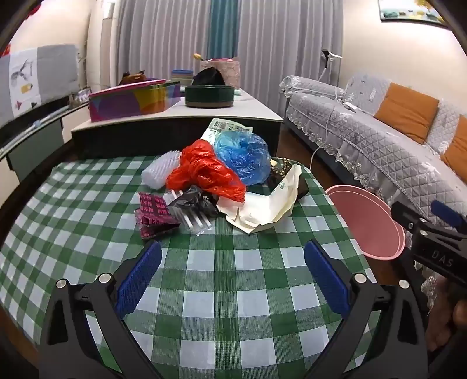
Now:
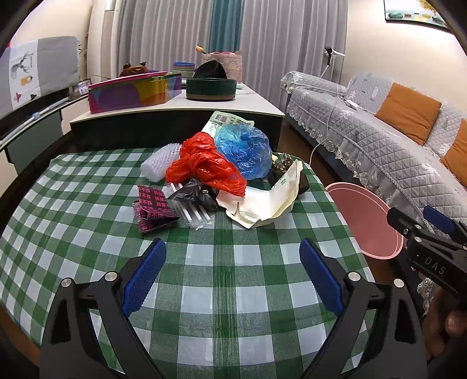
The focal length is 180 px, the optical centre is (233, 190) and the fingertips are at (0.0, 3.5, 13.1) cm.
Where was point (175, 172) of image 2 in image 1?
[176, 180]
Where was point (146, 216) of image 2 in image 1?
[148, 223]
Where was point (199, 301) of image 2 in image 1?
[200, 306]
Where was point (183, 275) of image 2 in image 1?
[185, 280]
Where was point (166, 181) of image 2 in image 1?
[167, 188]
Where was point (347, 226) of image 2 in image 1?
[347, 228]
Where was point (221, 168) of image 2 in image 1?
[220, 175]
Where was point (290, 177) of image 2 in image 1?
[289, 182]
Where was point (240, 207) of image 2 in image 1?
[240, 212]
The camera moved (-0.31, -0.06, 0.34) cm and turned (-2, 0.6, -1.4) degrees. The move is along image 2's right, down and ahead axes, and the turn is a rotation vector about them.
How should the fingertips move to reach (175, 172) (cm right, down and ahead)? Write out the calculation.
In image 1: (176, 180)
Lens distortion: small
With the camera's turn undone = (176, 180) rotated by (2, -0.6, 1.4) degrees = (174, 172)
Parallax in x = 174 − 175 = -1 px, too small to triangulate
Estimated depth ≈ 28.5 cm
Right of the camera ≈ -9.5 cm
Down from the camera ≈ -2.9 cm
From the fingertips = (right, down, depth) − fingertips = (-9.5, -2.9, 28.5) − (0.0, 3.5, 13.1) = (-9.5, -6.4, 15.4) cm
Would the fingertips close on that exact spot? no
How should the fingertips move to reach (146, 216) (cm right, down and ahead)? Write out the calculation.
In image 1: (148, 223)
Lens distortion: small
With the camera's turn undone = (148, 223) rotated by (2, -0.6, 1.4) degrees = (145, 215)
Parallax in x = 145 − 146 = -1 px, too small to triangulate
Estimated depth ≈ 20.9 cm
Right of the camera ≈ -11.1 cm
Down from the camera ≈ 3.3 cm
From the fingertips = (right, down, depth) − fingertips = (-11.1, 3.3, 20.9) − (0.0, 3.5, 13.1) = (-11.1, -0.2, 7.8) cm
Would the fingertips close on that exact spot? no
